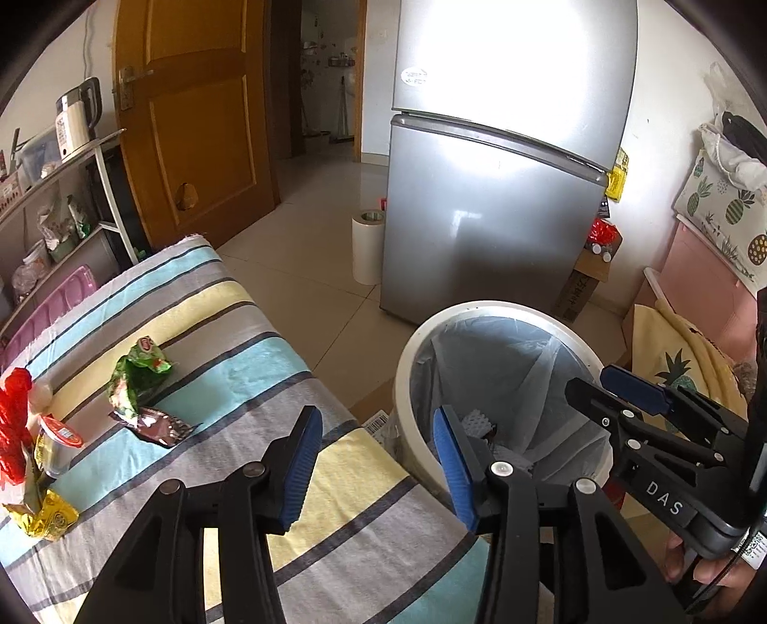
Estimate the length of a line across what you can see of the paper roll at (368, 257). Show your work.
True size ≈ 26.8 cm
Edge pixels: (368, 210), (368, 284)
Size in pixels = 284 - 210 = 74 px
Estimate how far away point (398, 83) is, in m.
0.448
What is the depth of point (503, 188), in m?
0.515
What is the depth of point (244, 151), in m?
1.113
